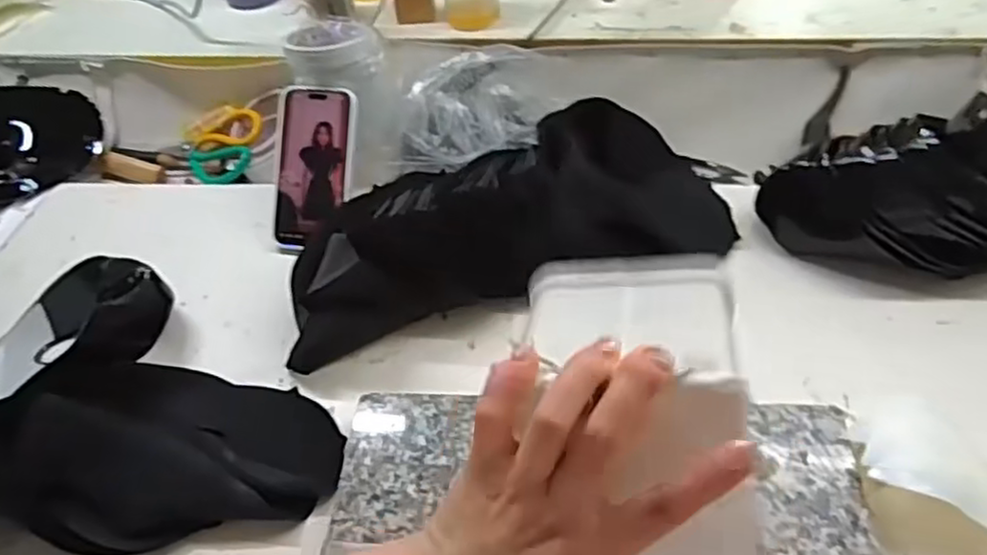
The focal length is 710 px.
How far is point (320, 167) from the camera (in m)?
0.723
